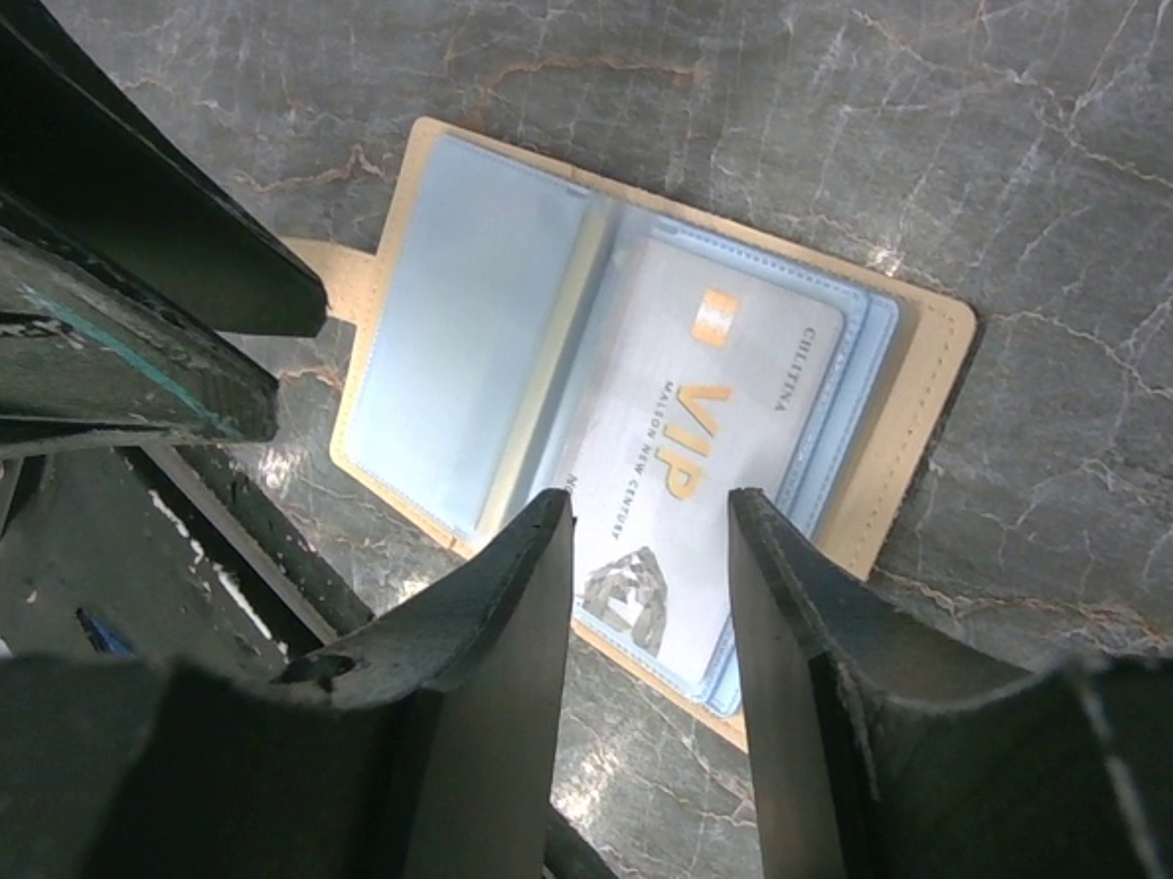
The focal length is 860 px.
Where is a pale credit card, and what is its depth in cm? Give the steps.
Position in the image: (715, 340)
Edges: (600, 621), (736, 271)
Span in the image = sqrt((736 - 600)^2 + (621 - 271)^2) = 375 px
Actual span: about 8.6 cm
Depth = focal length * actual span / span in the image = 860 * 8.6 / 375 = 19.7 cm
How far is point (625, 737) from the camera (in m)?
0.206
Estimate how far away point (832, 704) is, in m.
0.062
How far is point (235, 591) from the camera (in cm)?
28.4
